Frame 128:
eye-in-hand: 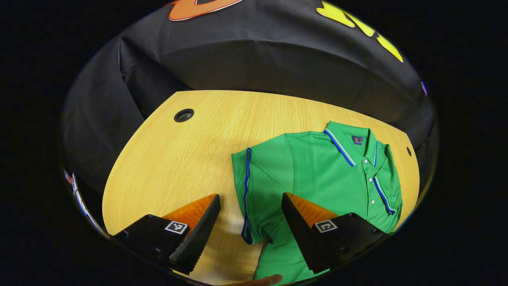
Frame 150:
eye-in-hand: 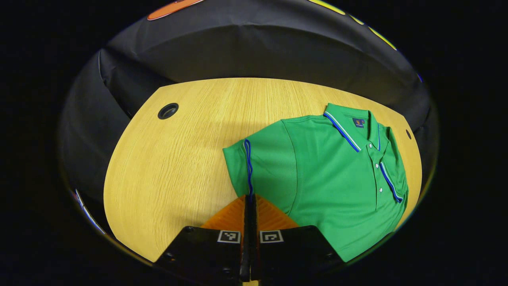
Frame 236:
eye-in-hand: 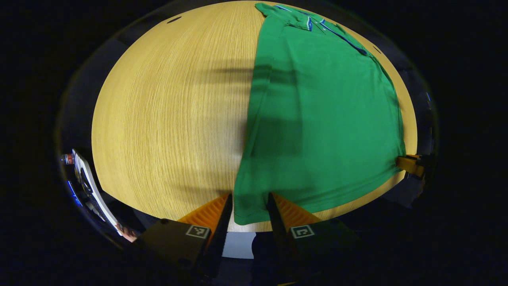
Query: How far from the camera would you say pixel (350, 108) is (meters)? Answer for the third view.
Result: 0.156 metres.
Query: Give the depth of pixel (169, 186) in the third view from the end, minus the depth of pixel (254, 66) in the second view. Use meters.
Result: -0.081 metres.
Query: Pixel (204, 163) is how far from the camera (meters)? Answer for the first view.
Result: 0.189 metres.
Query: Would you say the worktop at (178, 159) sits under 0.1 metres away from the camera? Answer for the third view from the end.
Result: No.
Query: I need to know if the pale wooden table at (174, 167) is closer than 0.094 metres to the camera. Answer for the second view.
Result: No.
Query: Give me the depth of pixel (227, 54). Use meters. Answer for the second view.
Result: 0.210 metres.
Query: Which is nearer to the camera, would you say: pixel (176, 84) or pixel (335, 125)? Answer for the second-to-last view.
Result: Pixel (335, 125).
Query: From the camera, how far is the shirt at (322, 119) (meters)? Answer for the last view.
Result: 0.153 metres.
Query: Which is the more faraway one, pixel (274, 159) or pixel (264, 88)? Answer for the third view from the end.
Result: Pixel (264, 88).
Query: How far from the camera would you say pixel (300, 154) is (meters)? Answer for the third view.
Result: 0.154 metres.
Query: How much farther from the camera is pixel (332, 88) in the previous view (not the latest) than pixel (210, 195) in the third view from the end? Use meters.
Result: 0.121 metres.
